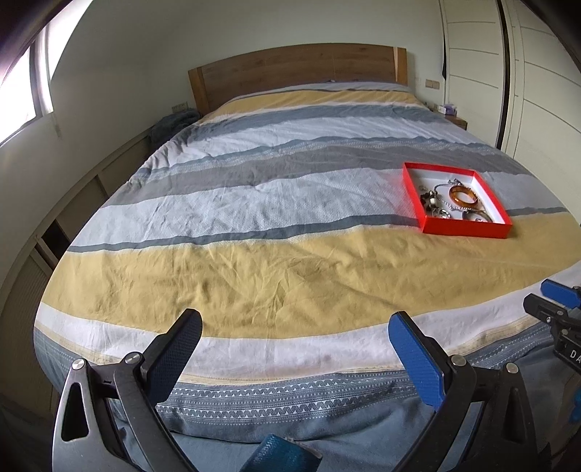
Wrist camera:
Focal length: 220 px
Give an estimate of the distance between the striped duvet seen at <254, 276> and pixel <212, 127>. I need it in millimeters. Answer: Roughly 1178 mm in a straight line.
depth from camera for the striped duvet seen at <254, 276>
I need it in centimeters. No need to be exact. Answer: It's about 31 cm away.
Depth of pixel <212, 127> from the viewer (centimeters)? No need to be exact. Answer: Around 112 cm.
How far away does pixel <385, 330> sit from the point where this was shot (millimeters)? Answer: I'd estimate 225 mm.
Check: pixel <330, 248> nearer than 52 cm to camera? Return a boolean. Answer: True
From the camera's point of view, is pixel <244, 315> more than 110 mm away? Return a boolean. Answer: True
